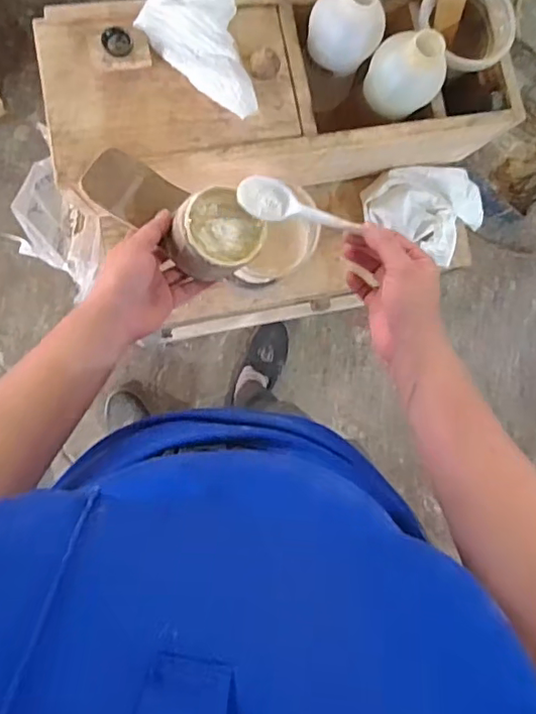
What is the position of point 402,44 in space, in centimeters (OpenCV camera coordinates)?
(13.9, -32.3, 51.0)

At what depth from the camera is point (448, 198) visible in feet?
2.502

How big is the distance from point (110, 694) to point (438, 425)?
286mm

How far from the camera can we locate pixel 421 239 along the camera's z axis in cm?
76.6

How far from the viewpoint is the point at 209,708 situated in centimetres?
20.4

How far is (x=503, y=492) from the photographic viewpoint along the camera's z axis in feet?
1.312

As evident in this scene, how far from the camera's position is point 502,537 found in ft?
1.294

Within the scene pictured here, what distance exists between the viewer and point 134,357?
1.321m

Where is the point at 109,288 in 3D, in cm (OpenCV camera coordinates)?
(-12.4, -6.3, 46.4)

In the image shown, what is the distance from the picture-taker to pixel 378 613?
0.264 metres

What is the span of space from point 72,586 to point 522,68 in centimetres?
149.7

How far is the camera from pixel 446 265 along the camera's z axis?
0.787 metres

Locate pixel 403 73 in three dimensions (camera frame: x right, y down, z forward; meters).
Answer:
(0.142, -0.298, 0.523)

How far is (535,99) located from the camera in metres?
1.291
